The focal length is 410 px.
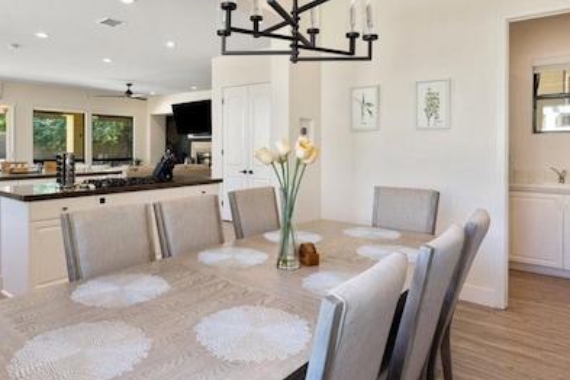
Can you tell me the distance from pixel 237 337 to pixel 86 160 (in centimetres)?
1028

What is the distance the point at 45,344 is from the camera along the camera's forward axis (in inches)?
43.3

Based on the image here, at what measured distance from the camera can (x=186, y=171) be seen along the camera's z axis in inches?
239

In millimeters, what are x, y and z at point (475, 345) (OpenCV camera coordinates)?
(1189, 980, 2881)

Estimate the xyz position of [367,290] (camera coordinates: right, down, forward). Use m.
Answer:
(0.17, 0.22, 0.94)

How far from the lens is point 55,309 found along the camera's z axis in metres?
1.32

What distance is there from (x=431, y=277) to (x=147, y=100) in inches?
453

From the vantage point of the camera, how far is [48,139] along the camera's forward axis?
9.60 metres

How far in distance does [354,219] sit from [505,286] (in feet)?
4.35

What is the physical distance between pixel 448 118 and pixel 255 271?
246cm

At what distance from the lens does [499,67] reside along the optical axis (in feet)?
10.9

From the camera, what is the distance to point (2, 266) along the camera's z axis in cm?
333

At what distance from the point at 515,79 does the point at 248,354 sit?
4.66 m

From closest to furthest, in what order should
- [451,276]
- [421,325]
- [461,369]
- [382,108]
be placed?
[421,325], [451,276], [461,369], [382,108]

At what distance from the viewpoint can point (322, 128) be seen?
436cm

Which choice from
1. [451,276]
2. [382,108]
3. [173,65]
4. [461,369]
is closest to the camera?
[451,276]

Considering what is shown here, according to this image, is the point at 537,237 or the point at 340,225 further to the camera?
the point at 537,237

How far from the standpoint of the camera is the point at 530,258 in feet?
14.5

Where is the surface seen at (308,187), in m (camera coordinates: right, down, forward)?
(0.21, -0.03, 4.29)

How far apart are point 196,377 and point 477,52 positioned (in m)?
3.33

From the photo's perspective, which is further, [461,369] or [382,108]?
[382,108]

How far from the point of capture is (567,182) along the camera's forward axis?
4.55 meters
